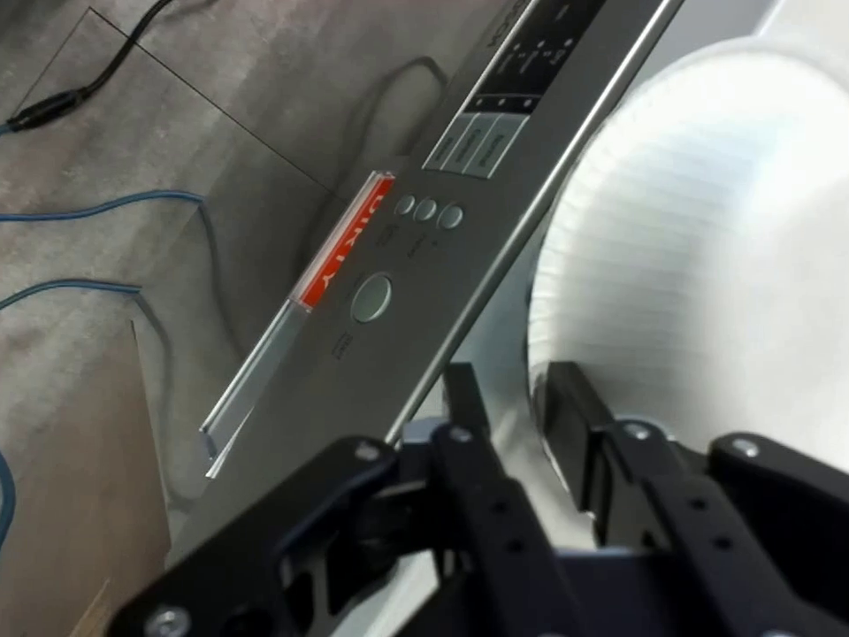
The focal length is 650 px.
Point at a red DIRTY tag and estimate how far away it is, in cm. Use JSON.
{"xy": [344, 243], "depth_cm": 31.4}
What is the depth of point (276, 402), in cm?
28.2
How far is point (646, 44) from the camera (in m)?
0.223
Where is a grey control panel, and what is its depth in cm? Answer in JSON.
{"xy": [431, 264], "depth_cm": 24.2}
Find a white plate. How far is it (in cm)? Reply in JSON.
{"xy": [730, 264], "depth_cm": 15.6}
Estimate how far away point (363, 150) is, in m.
1.016
